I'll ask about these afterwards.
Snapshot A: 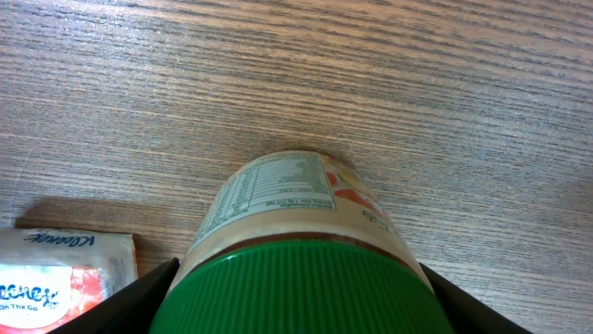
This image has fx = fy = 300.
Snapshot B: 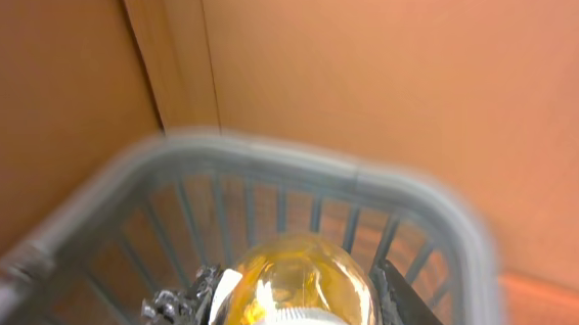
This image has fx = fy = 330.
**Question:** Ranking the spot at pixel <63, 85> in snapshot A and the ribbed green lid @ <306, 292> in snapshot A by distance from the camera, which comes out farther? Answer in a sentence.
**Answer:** Between the spot at pixel <63, 85> in snapshot A and the ribbed green lid @ <306, 292> in snapshot A, the one lying at greater depth is the spot at pixel <63, 85> in snapshot A.

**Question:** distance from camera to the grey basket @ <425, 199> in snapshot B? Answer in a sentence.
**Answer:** The camera sees the grey basket @ <425, 199> in snapshot B at a depth of 26.1 cm.

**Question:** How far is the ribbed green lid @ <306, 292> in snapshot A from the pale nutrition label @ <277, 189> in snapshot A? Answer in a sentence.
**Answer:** A string stretched from the ribbed green lid @ <306, 292> in snapshot A to the pale nutrition label @ <277, 189> in snapshot A would measure 3.4 cm.

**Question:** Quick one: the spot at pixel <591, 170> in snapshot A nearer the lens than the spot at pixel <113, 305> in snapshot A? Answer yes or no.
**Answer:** no

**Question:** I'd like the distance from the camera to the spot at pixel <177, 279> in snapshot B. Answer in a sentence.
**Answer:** The spot at pixel <177, 279> in snapshot B has a depth from the camera of 36.8 cm.

